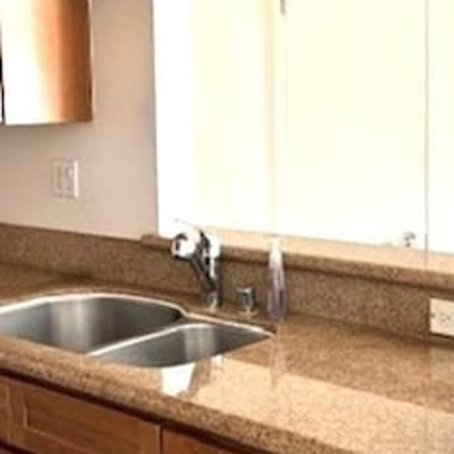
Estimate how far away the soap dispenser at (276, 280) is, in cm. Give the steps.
Endpoints: (276, 237), (276, 323)
Actual size: about 19.7 cm
Apparent size = 323 - 237 = 86 px
Focal length: about 880 px
Depth = focal length * actual size / apparent size = 880 * 19.7 / 86 = 201.6 cm
